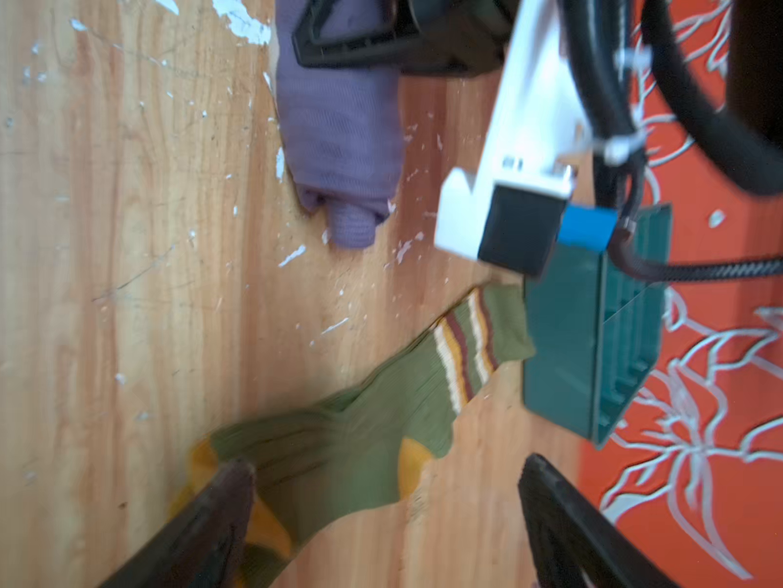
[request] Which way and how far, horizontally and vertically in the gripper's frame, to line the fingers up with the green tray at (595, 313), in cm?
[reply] right 20.5 and down 7.9
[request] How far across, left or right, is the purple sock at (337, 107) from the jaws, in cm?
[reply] left 2.0
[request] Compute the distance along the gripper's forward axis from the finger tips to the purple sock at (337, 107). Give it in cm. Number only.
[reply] 10.5
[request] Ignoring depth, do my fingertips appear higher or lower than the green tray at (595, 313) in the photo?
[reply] lower
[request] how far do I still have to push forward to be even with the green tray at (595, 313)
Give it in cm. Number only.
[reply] 20.9
